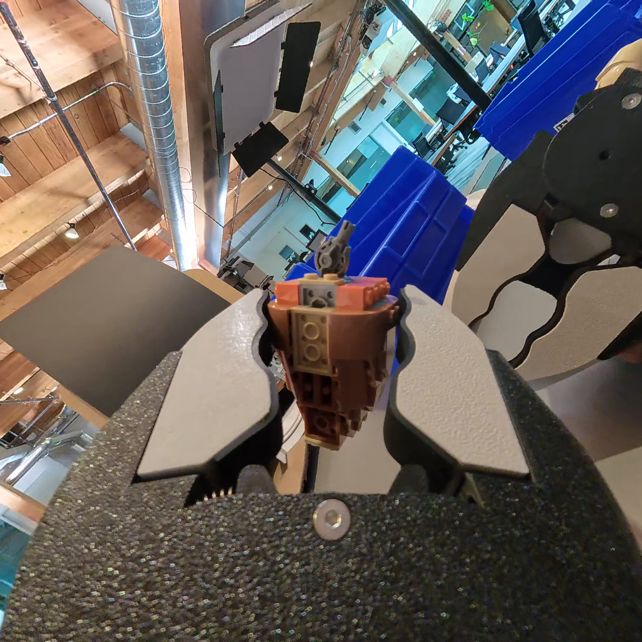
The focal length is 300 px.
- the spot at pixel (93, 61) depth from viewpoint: 2.2 m
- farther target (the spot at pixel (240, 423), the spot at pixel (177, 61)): the spot at pixel (177, 61)
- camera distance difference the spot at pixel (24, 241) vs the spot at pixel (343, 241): 2.8 m
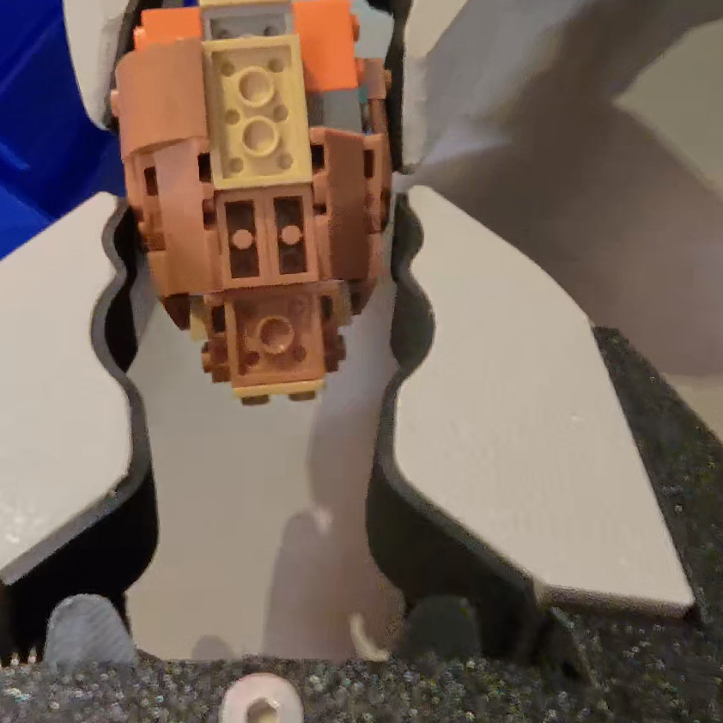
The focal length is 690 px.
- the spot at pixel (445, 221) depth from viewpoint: 0.1 m
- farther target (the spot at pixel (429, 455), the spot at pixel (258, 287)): the spot at pixel (258, 287)
